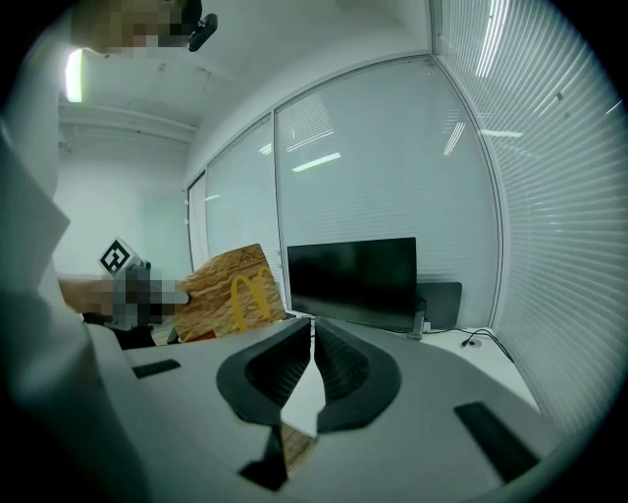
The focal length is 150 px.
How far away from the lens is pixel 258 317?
309 mm

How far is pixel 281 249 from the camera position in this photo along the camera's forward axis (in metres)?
1.013

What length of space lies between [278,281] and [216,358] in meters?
1.048

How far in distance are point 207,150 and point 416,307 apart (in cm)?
286.6

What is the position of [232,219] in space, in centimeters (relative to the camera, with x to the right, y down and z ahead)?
(-80.4, -28.0, 131.5)

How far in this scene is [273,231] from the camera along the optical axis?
3.407 feet

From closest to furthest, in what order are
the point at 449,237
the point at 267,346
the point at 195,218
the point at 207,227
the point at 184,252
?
1. the point at 267,346
2. the point at 449,237
3. the point at 207,227
4. the point at 195,218
5. the point at 184,252

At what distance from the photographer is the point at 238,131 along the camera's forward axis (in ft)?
3.911

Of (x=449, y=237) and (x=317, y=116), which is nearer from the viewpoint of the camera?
(x=449, y=237)

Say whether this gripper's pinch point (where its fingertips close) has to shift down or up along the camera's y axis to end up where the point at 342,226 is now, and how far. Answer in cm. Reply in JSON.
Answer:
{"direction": "up", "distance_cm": 17.3}

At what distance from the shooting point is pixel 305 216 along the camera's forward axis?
35.53 inches

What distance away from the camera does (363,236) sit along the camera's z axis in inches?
29.05

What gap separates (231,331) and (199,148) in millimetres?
3021

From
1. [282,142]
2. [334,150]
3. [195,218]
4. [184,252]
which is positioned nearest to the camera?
[334,150]

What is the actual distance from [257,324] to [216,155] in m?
2.082

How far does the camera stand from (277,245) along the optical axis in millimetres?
1029

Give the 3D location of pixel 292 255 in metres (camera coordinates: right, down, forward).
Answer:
(-0.118, 0.039, 0.780)

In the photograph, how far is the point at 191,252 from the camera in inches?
86.09

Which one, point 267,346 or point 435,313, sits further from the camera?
point 435,313

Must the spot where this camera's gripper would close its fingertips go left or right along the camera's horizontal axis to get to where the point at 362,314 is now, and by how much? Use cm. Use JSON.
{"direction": "right", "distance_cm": 20.8}

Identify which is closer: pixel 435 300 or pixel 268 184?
pixel 435 300

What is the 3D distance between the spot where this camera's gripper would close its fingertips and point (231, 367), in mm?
68

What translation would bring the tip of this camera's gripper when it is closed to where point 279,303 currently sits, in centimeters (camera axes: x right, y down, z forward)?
(-8.0, 7.9, 23.5)

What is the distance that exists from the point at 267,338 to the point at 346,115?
3.557 feet

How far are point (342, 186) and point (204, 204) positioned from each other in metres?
1.898

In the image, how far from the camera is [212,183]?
154.6 centimetres

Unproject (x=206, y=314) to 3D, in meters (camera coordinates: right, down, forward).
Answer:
(-0.224, 0.137, 0.252)
